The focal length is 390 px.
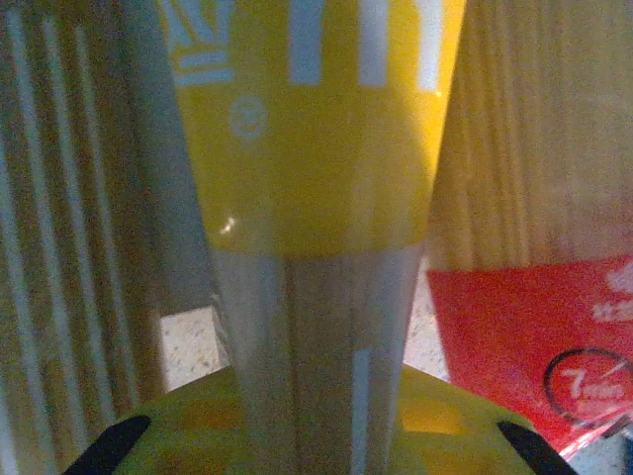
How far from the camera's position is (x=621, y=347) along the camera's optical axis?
9.3 cm

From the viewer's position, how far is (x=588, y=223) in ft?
0.316

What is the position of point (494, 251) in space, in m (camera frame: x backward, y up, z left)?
(-0.100, -0.004, -0.046)

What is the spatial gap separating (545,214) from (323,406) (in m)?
0.076

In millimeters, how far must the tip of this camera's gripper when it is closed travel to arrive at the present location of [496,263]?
54

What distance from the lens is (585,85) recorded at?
9.8 cm

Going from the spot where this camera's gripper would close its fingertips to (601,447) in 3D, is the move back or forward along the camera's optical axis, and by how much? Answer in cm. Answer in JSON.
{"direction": "forward", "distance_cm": 13.7}

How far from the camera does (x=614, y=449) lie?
232 millimetres

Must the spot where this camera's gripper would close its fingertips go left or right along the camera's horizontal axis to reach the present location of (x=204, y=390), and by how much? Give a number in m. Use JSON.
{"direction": "left", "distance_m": 0.022}

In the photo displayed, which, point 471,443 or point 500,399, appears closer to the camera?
point 471,443

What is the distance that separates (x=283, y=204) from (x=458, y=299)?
7.8 cm

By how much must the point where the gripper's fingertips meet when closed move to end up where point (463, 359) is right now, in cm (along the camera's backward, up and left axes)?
(-2.0, -0.2, -4.2)

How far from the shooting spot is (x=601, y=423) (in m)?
0.096

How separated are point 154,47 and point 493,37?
3.43 inches

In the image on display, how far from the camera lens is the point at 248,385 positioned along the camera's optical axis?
0.193ft

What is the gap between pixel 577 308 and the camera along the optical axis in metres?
0.095

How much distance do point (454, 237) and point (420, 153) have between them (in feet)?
0.181

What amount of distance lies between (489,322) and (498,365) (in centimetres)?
1.2

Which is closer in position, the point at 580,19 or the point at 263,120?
the point at 263,120

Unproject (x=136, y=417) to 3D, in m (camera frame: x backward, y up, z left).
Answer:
(-0.062, -0.029, 0.029)

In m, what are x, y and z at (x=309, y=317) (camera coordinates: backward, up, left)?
(-0.052, -0.011, 0.001)

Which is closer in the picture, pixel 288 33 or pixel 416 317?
pixel 288 33

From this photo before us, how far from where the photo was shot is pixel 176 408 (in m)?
0.065

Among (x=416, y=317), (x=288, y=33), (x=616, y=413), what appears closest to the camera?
(x=288, y=33)

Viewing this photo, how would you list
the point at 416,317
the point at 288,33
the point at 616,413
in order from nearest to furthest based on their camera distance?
1. the point at 288,33
2. the point at 616,413
3. the point at 416,317

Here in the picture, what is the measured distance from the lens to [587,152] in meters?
0.098

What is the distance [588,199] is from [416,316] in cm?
11.3
